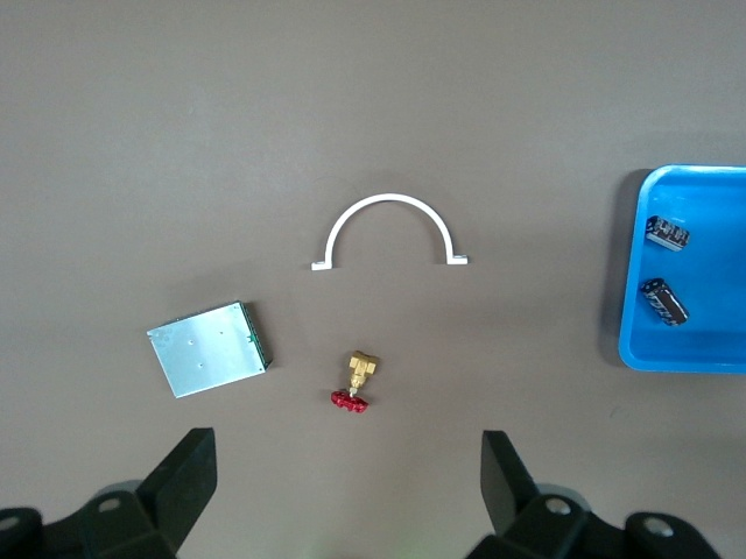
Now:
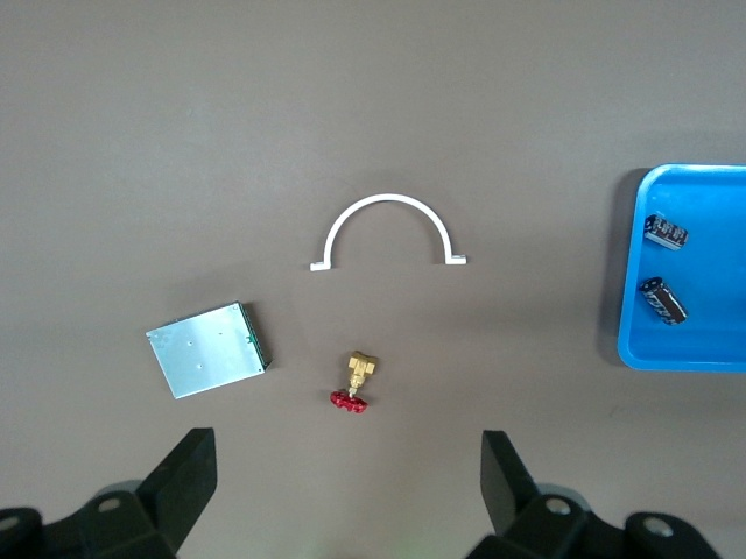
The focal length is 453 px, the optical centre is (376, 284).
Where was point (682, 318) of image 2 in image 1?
[683, 319]
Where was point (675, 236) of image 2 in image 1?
[677, 238]
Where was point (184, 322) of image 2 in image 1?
[185, 321]
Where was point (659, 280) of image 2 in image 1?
[660, 281]
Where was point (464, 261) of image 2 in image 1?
[465, 261]
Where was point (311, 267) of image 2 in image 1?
[313, 266]
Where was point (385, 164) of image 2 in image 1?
[386, 164]
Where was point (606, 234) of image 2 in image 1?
[608, 235]
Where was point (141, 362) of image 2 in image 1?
[142, 361]
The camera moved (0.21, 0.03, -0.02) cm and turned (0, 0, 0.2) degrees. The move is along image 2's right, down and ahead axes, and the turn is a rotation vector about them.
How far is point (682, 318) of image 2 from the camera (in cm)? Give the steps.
Match in image 1: (683, 319)
Lens distortion: small
Without the rotation = (683, 319) rotated by (0, 0, -0.2) degrees = (683, 318)
Disparity in x = 683 − 682 = 1 px, too small to triangulate
Depth ≈ 57.1 cm
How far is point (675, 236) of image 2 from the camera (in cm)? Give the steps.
Match in image 1: (677, 238)
Lens distortion: small
Without the rotation = (677, 238) rotated by (0, 0, -0.2) degrees = (677, 237)
Disparity in x = 677 − 675 = 2 px, too small to triangulate
Depth ≈ 55.3 cm
